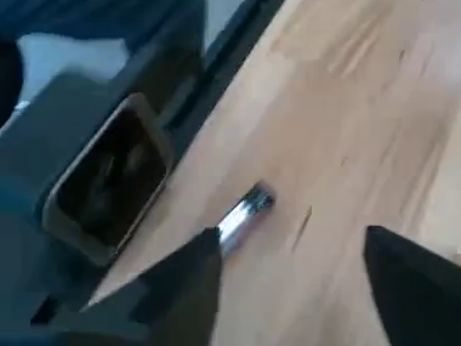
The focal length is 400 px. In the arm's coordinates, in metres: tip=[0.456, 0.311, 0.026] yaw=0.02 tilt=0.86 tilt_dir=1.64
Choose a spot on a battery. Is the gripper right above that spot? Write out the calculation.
Battery: pixel (244, 216)
Where the gripper would land: (298, 275)
Offset right in the image ≈ -0.019 m
Offset up in the image ≈ 0.021 m
Image right, in the arm's axes = (cos(yaw), sin(yaw)) = (cos(0.02), sin(0.02)) = (1.000, 0.020)
Image up, in the arm's axes = (-sin(yaw), cos(yaw)) = (-0.020, 1.000)
Move = offset right × image right + offset up × image up = -0.019 × (1.000, 0.020) + 0.021 × (-0.020, 1.000) = (-0.019, 0.021) m
Target = tip + move = (0.456, 0.311) + (-0.019, 0.021) = (0.437, 0.332) m
Length of the move = √((-0.019)² + 0.021²) = 0.028 m
Lined up (within 0.02 m)? 0.028 ≥ 0.02, so no
